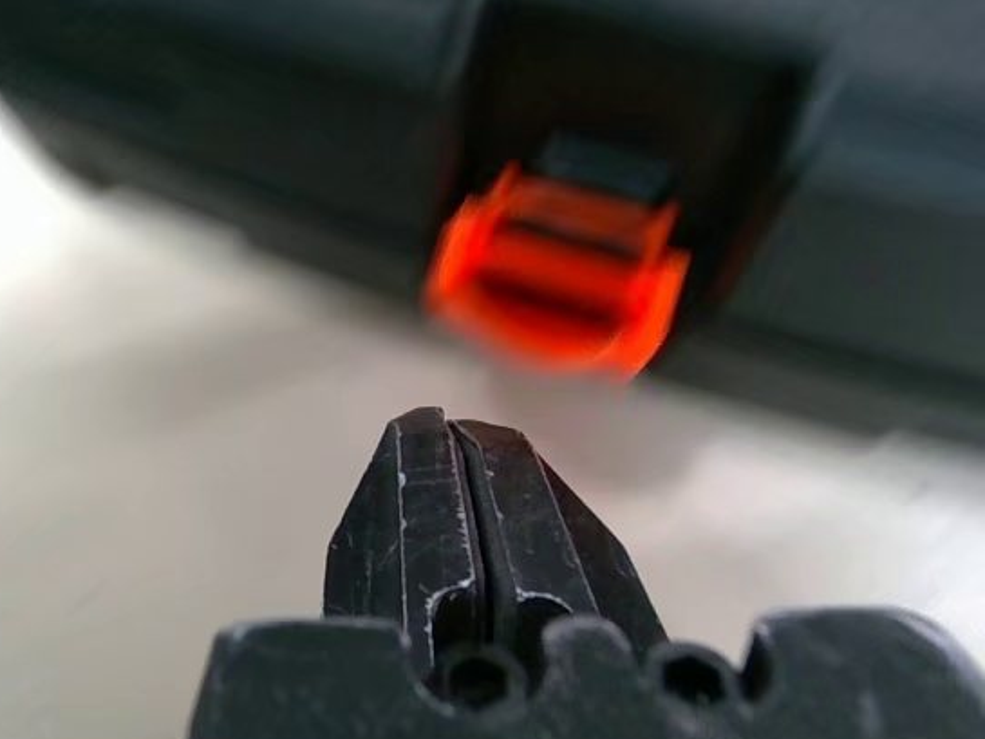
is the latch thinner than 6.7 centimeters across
yes

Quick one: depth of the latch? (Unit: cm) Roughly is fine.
9 centimeters

